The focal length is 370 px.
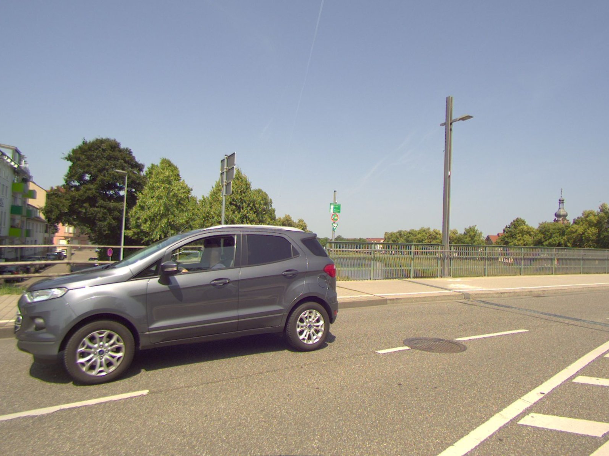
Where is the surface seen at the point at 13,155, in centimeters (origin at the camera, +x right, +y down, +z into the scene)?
(-3646, -873, 4550)

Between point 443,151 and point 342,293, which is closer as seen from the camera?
point 342,293

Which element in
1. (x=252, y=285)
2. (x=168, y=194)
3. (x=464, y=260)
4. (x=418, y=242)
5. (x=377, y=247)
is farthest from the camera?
(x=168, y=194)

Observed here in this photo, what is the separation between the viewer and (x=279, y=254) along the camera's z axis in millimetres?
5133

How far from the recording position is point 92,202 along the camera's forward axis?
122 ft

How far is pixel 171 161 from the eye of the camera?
60.4 metres

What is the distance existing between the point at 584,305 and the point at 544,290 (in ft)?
10.7

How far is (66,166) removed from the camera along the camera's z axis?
38.7m

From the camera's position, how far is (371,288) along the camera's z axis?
1041 centimetres

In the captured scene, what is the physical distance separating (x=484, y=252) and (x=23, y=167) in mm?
60303

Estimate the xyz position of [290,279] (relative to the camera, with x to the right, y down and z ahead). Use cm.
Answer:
(-18, 64, 484)

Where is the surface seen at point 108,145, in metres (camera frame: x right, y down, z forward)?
(-20.63, -8.37, 38.74)

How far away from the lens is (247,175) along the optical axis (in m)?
33.3

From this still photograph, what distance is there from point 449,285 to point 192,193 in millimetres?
64688

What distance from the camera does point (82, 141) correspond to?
3716 cm

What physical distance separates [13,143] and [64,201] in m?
18.3

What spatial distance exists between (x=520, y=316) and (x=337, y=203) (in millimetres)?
6721

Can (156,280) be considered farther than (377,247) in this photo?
No

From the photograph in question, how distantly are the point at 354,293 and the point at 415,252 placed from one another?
9.47m

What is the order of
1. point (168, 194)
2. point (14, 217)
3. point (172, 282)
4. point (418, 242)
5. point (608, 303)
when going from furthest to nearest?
point (14, 217) > point (168, 194) > point (418, 242) > point (608, 303) > point (172, 282)

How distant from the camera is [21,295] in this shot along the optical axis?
25.6 feet

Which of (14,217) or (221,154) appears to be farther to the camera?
(14,217)

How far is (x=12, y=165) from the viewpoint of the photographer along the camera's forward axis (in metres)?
45.5
